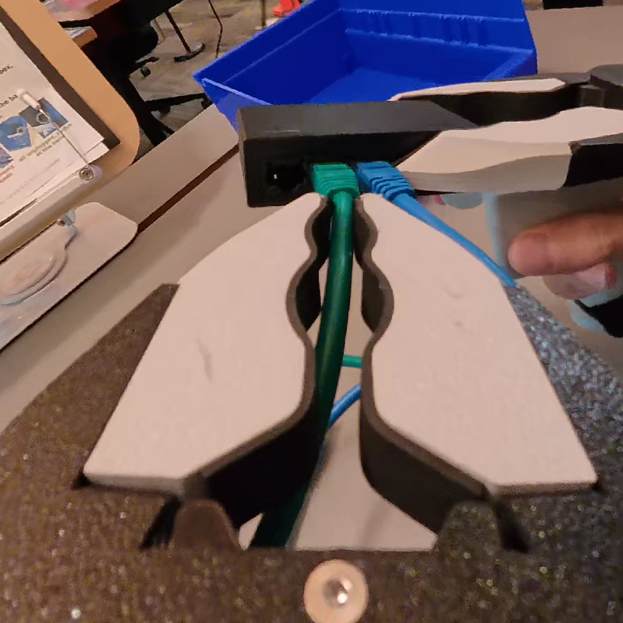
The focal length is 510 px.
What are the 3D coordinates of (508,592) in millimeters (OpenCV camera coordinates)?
(19, 26, 53)

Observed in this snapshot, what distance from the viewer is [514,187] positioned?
0.527 ft

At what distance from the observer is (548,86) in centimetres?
20.4

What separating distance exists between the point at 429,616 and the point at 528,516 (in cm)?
1.8

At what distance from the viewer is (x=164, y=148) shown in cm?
71.1

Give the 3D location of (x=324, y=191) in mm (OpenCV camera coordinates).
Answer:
(4, -35, 140)

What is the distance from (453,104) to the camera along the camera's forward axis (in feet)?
0.686

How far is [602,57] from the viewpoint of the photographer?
1.459ft

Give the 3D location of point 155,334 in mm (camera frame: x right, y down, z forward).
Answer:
(-25, 2, 86)

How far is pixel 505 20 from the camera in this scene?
40.6cm

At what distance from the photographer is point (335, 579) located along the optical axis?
0.055 meters

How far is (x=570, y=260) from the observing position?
176 millimetres

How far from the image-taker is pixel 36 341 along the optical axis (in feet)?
1.676
